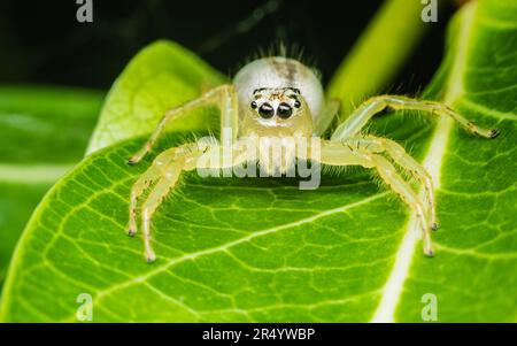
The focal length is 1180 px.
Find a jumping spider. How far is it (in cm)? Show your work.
Position in the image: (290, 115)
Endpoints: (148, 139), (496, 132)
Size in the image = √((496 − 148)² + (139 − 132)²) = 348 px
Actual size ≈ 1.2 cm
Depth = focal length × actual size ÷ size in the image = 1180 × 1.2 ÷ 348 = 4.1 cm
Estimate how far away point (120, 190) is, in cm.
3.5
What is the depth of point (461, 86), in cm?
3.8
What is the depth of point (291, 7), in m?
0.05
